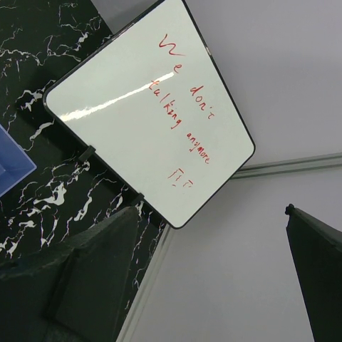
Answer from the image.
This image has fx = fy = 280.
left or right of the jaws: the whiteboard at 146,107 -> Left.
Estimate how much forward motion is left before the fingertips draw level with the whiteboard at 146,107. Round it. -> 35 cm.
